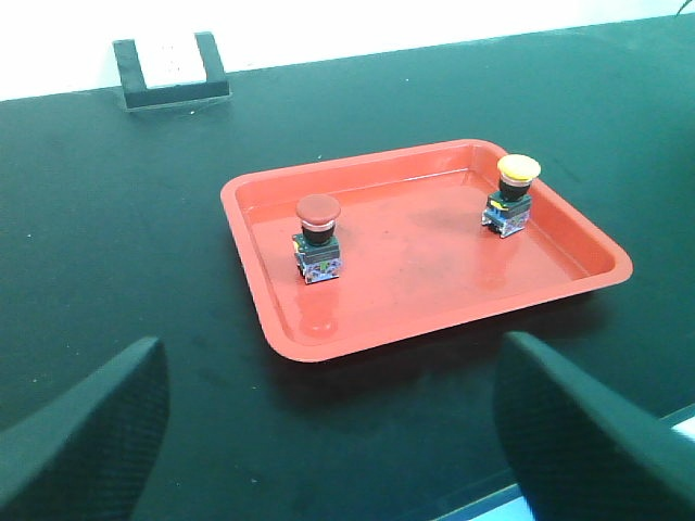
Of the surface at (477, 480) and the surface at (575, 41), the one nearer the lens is the surface at (477, 480).
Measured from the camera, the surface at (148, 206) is 58.3 centimetres away.
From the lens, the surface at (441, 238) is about 54.6 centimetres away.
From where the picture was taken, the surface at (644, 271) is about 51.5 centimetres away.
